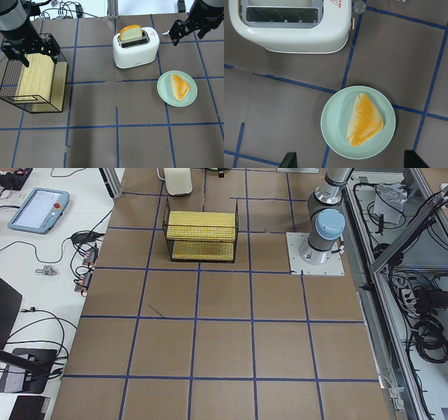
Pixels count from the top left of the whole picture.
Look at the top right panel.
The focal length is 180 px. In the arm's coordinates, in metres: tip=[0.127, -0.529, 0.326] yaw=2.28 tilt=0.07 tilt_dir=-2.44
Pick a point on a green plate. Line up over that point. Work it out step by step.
Green plate: pixel (335, 129)
Where the gripper would land: (341, 110)
Offset right in the image ≈ -0.016 m
Offset up in the image ≈ -0.054 m
Image right, in the arm's axes = (cos(yaw), sin(yaw)) = (cos(2.28), sin(2.28)) = (-0.651, 0.759)
Image up, in the arm's axes = (-sin(yaw), cos(yaw)) = (-0.759, -0.651)
Move = offset right × image right + offset up × image up = -0.016 × (-0.651, 0.759) + (-0.054) × (-0.759, -0.651) = (0.051, 0.023) m
Target = tip + move = (0.127, -0.529) + (0.051, 0.023) = (0.178, -0.506) m
Distance to move = √(0.051² + 0.023²) = 0.056 m
Lined up already (within 0.02 m)? 0.056 ≥ 0.02, so no
